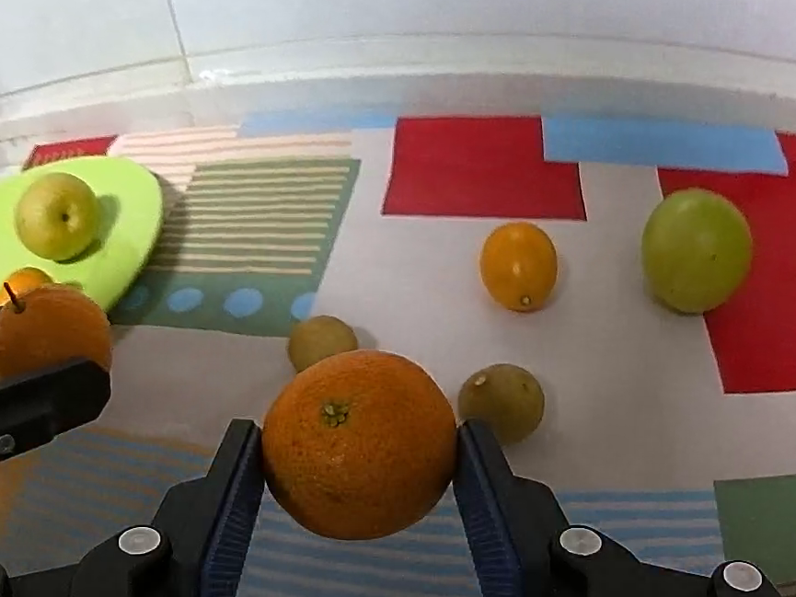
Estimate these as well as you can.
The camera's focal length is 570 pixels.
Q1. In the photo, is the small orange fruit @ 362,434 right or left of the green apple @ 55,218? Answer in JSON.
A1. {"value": "right"}

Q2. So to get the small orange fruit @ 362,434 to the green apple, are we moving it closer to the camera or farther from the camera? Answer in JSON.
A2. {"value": "farther"}

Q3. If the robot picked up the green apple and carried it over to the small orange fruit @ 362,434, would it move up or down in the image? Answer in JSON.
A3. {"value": "down"}

